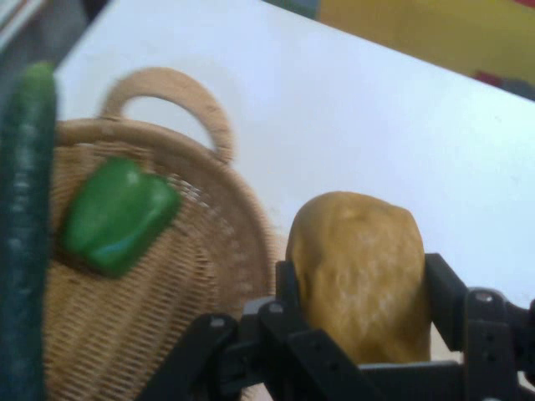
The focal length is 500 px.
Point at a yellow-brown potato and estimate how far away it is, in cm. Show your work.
Pixel: (362, 272)
Endpoints: (298, 284), (423, 272)
Span in the image = sqrt((423 - 298)^2 + (284 - 272)^2) = 126 px
Real span ≈ 4.2 cm
Distance from the camera = focal length * real span / span in the image = 500 * 4.2 / 126 = 16.7 cm
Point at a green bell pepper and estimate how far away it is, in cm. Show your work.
Pixel: (117, 215)
Endpoints: (79, 259), (151, 174)
Span in the image = sqrt((151 - 79)^2 + (259 - 174)^2) = 111 px
Real span ≈ 7.9 cm
Distance from the camera = focal length * real span / span in the image = 500 * 7.9 / 111 = 35.6 cm
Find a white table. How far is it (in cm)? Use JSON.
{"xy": [351, 109], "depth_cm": 49.7}
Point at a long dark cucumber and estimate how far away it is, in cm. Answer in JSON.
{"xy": [22, 235], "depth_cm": 33.4}
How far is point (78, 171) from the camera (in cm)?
41.4
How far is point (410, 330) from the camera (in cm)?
16.1
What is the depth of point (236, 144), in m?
0.470
